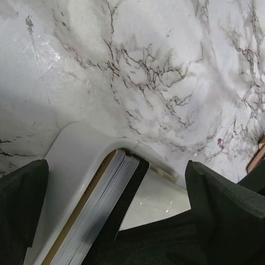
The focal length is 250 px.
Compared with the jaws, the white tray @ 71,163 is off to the left.
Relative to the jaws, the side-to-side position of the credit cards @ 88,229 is 1.6 centimeters left.
